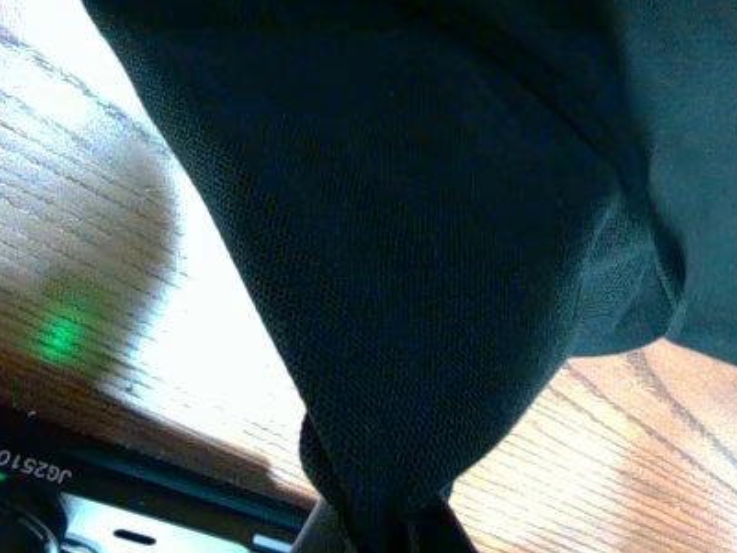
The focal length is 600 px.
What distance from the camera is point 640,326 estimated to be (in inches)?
8.38

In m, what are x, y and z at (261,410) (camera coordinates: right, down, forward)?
(-0.041, 0.051, 0.228)

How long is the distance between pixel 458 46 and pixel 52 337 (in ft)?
0.522

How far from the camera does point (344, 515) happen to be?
0.080 m

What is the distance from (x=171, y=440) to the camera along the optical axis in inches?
9.21

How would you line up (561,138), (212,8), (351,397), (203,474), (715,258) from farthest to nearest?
(203,474), (715,258), (561,138), (212,8), (351,397)

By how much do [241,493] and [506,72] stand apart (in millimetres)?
195

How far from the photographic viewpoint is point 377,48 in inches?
5.76

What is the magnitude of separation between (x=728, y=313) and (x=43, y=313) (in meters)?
0.239

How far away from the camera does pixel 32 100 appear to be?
0.514ft

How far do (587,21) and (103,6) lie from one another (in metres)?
0.118

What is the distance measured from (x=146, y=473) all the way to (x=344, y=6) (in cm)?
18.6

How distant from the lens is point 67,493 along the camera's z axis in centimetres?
20.4

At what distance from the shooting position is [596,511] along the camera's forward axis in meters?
0.281

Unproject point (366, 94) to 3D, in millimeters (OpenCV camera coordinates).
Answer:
(0, -42, 139)

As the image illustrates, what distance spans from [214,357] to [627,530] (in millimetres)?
226

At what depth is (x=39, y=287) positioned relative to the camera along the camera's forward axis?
19.0cm

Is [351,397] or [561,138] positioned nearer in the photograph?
[351,397]

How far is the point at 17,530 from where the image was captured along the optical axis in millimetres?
198

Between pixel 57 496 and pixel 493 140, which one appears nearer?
pixel 493 140

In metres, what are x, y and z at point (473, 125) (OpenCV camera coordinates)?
(0.026, -0.037, 0.149)

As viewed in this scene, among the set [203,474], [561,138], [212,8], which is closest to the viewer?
[212,8]

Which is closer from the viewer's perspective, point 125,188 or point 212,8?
point 212,8
